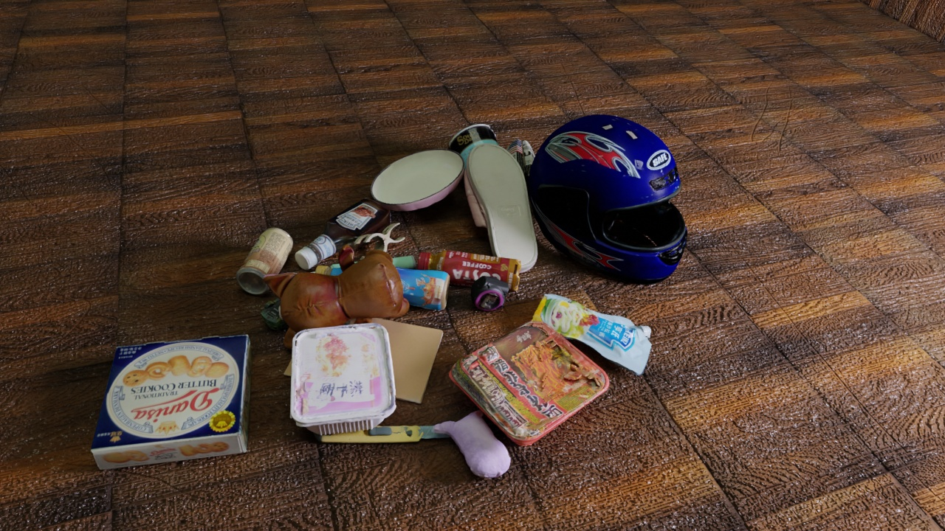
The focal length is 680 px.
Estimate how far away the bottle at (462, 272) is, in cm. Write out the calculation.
Edge pixels: (416, 263), (519, 274)
Physical size parallel to the image plane ≈ 17.7 cm
Size in pixels = sqrt((519 - 416)^2 + (274 - 263)^2) = 104 px
Distance = focal length * physical size / size in pixels = 680 * 17.7 / 104 = 115.7 cm
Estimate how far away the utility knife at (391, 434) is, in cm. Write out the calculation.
Edge pixels: (318, 436), (449, 436)
Physical size parallel to the image plane ≈ 17.9 cm
Size in pixels = 449 - 318 = 131 px
Distance = focal length * physical size / size in pixels = 680 * 17.9 / 131 = 92.9 cm
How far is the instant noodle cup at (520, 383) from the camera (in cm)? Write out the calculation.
Edge pixels: (482, 411), (574, 346)
Physical size parallel to the image plane ≈ 16.1 cm
Size in pixels = sqrt((574 - 482)^2 + (411 - 346)^2) = 113 px
Distance = focal length * physical size / size in pixels = 680 * 16.1 / 113 = 96.9 cm
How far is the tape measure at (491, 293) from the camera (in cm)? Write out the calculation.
Edge pixels: (470, 291), (508, 291)
Physical size parallel to the image plane ≈ 6.3 cm
Size in pixels = 508 - 470 = 38 px
Distance = focal length * physical size / size in pixels = 680 * 6.3 / 38 = 112.7 cm
